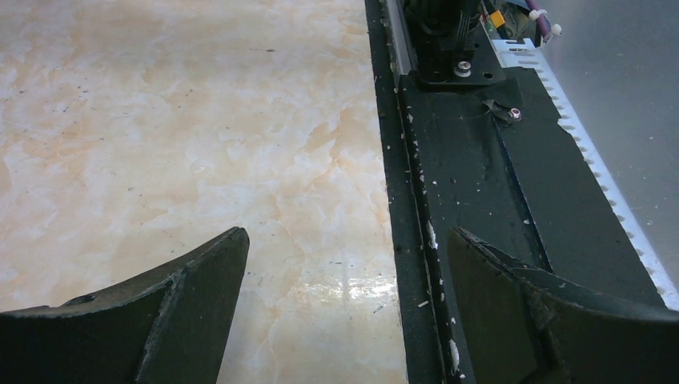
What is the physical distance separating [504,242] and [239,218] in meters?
0.15

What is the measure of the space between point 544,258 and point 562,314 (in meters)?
0.14

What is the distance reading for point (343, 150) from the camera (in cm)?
23.4

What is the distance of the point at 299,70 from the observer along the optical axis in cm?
27.8

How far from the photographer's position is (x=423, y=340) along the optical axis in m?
0.18

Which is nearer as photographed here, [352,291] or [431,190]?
[352,291]

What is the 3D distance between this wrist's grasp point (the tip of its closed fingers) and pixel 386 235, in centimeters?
5.6

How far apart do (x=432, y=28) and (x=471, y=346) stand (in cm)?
26.0

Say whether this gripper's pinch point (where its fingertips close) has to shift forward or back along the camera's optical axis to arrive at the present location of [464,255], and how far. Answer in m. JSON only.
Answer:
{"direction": "back", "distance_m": 0.023}

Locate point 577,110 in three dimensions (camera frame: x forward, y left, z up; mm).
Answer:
(264, -179, 63)

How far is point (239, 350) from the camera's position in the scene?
16.1 cm

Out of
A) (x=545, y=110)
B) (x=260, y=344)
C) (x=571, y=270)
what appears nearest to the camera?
(x=260, y=344)

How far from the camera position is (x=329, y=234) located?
198mm

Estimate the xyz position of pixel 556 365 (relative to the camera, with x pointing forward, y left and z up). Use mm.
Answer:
(71, -44, -36)

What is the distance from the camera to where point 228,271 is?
5.04 inches

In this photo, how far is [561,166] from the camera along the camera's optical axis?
227mm

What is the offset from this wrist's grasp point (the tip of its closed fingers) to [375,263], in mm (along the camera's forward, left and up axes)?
(40, -16, -20)

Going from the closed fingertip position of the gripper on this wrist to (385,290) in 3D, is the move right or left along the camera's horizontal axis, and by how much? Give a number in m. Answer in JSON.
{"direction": "right", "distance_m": 0.021}

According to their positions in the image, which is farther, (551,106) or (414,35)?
(414,35)

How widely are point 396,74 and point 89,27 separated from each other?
0.27 meters

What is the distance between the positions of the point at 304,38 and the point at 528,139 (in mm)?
202

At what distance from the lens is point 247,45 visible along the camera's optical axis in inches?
11.58

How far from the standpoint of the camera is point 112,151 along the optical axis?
223 mm

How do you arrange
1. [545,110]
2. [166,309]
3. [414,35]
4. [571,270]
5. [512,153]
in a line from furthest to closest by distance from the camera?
[414,35]
[545,110]
[512,153]
[571,270]
[166,309]

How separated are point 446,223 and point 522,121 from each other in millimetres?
109

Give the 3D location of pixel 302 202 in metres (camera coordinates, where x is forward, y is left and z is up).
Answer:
(0.209, 0.026, -0.007)

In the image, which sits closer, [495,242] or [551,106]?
[495,242]
